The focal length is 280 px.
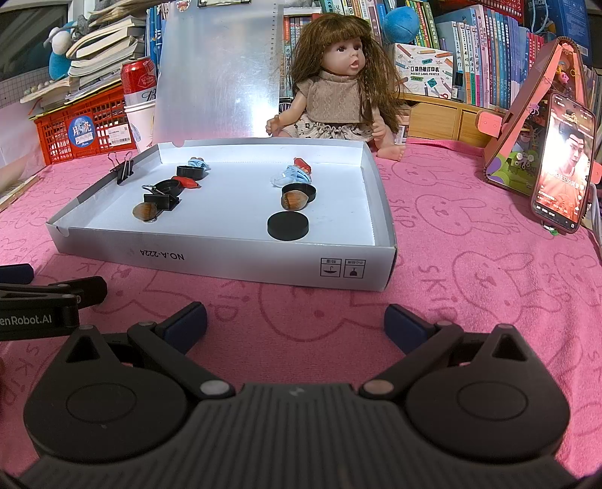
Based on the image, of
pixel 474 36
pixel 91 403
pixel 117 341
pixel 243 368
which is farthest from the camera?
pixel 474 36

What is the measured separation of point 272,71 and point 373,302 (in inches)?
16.19

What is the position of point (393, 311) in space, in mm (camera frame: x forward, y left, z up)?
(121, -44, -33)

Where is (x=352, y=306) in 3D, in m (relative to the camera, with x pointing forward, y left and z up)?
(0.167, -0.034, -0.041)

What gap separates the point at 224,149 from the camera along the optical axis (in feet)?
1.19

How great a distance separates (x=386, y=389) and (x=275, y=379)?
0.09 metres

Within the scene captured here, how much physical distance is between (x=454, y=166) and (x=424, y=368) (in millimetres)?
414

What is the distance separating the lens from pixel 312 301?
0.17 m

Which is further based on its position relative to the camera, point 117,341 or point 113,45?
point 113,45

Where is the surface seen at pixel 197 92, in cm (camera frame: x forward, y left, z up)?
(41.6, 17.3, 25.4)

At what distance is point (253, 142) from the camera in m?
0.36

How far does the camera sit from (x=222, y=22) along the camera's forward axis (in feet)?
1.26

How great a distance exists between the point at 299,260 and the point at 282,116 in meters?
0.33

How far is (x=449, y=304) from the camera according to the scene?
16.4 cm

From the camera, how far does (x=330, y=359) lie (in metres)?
0.14

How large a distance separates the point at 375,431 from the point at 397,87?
1.554ft

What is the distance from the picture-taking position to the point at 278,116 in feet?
1.37

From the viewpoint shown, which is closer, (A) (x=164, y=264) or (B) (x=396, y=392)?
(B) (x=396, y=392)

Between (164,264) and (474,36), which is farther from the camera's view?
(474,36)

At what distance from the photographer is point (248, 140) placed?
1.171ft

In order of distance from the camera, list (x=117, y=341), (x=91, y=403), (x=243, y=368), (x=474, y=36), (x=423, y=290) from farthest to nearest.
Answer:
1. (x=474, y=36)
2. (x=423, y=290)
3. (x=243, y=368)
4. (x=117, y=341)
5. (x=91, y=403)

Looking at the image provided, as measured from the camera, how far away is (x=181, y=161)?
37.4cm

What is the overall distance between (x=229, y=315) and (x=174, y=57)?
18.98 inches
